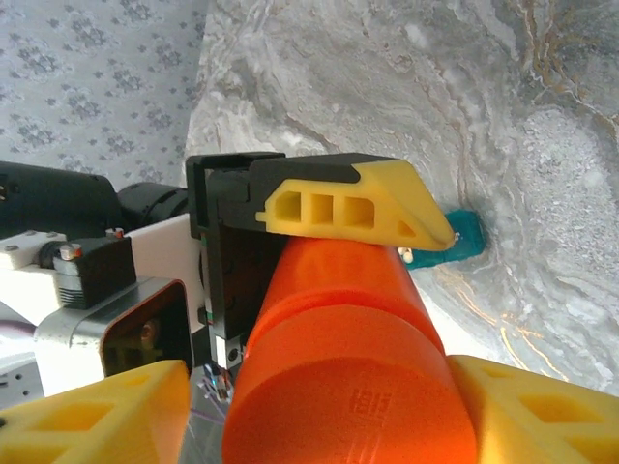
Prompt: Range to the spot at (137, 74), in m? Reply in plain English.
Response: By my estimate, the spot at (137, 74) is 0.667 meters from the camera.

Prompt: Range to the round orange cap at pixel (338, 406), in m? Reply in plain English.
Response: By my estimate, the round orange cap at pixel (338, 406) is 0.072 meters from the camera.

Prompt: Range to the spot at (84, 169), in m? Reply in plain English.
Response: By my estimate, the spot at (84, 169) is 0.679 meters from the camera.

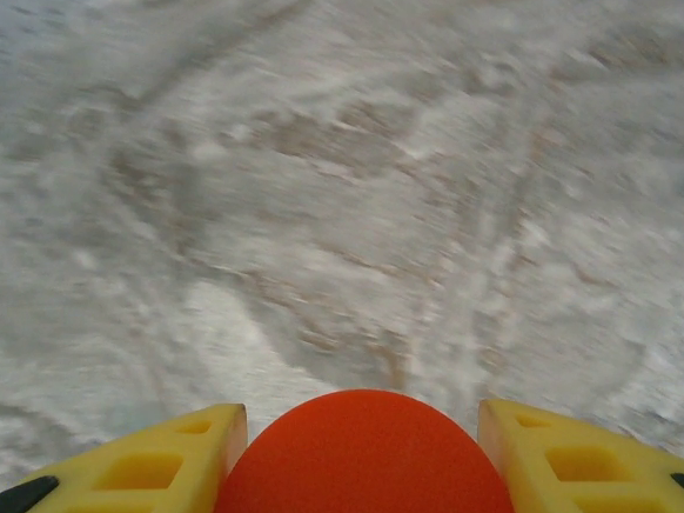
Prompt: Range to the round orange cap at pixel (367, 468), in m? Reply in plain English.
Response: By my estimate, the round orange cap at pixel (367, 468) is 0.073 meters from the camera.

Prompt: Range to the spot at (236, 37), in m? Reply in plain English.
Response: By my estimate, the spot at (236, 37) is 0.326 meters from the camera.

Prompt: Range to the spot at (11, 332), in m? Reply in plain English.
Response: By my estimate, the spot at (11, 332) is 0.438 meters from the camera.

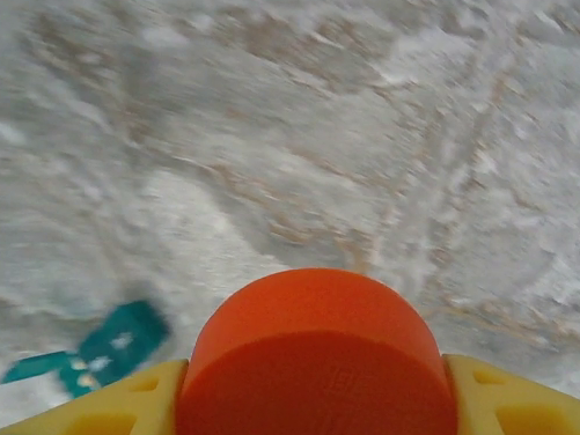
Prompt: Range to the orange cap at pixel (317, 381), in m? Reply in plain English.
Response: By my estimate, the orange cap at pixel (317, 381) is 0.077 meters from the camera.

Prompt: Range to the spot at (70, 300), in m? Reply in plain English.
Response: By my estimate, the spot at (70, 300) is 0.355 meters from the camera.

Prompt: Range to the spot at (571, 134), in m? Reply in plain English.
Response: By my estimate, the spot at (571, 134) is 0.235 meters from the camera.

